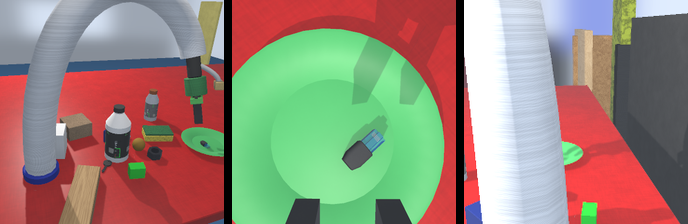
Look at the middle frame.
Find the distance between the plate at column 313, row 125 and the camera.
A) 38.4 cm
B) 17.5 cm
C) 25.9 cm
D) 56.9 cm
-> B) 17.5 cm
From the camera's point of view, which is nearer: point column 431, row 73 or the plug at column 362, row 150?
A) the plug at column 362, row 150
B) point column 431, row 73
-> A) the plug at column 362, row 150
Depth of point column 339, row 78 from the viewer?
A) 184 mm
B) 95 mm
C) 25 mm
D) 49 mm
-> A) 184 mm
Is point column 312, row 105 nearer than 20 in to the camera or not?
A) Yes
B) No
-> A) Yes
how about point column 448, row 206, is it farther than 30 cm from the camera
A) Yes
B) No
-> B) No
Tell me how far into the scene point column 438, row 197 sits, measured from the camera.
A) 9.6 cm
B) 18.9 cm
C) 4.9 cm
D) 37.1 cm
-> B) 18.9 cm
